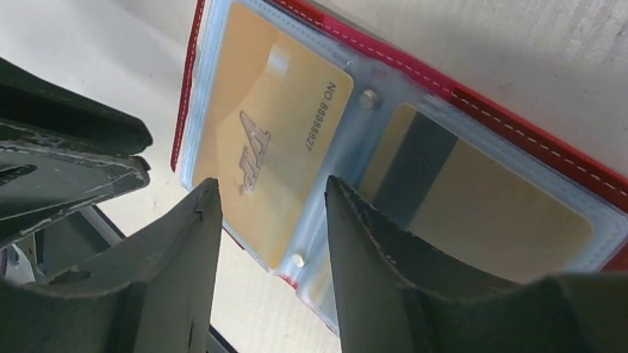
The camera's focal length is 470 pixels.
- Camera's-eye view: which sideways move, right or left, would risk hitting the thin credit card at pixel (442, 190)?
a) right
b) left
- a
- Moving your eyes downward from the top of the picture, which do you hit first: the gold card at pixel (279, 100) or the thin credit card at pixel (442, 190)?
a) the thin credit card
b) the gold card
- b
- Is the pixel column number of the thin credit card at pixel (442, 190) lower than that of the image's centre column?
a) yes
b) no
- b
